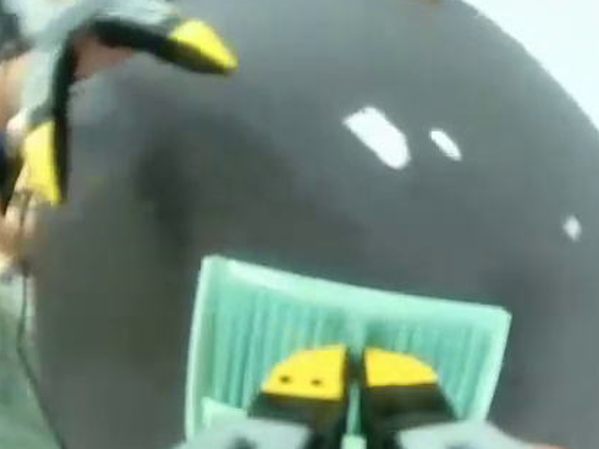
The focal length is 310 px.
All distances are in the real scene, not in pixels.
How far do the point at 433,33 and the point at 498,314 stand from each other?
1.186 ft

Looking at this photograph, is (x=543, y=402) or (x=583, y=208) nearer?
(x=543, y=402)

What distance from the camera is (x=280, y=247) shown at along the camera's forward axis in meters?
0.190

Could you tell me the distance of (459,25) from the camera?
0.325m

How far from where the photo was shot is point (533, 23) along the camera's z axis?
28.3 centimetres

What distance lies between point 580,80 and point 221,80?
0.474 meters

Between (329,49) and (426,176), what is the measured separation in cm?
18.1

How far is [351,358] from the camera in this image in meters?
0.118

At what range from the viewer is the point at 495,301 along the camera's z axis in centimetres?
16.5

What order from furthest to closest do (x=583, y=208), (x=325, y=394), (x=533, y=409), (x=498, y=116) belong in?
(x=498, y=116)
(x=583, y=208)
(x=533, y=409)
(x=325, y=394)

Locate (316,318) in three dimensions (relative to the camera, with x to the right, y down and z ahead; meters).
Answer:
(0.006, 0.040, 0.124)

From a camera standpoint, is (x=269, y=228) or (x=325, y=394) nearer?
(x=325, y=394)

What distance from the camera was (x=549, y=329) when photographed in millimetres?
150

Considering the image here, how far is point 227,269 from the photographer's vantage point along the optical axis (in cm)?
13.3

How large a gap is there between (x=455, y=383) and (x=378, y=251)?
0.098m

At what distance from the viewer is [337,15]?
1.059ft

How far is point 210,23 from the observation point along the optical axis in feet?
1.073

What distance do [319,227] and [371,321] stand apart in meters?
0.085

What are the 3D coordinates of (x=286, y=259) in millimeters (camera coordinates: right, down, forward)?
(-8, 21, 186)

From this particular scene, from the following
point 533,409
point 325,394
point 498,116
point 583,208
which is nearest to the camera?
point 325,394

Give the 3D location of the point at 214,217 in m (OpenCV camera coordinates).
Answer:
(-0.058, -0.004, 0.201)

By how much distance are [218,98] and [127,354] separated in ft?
0.720

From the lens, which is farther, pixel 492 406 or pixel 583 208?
pixel 583 208
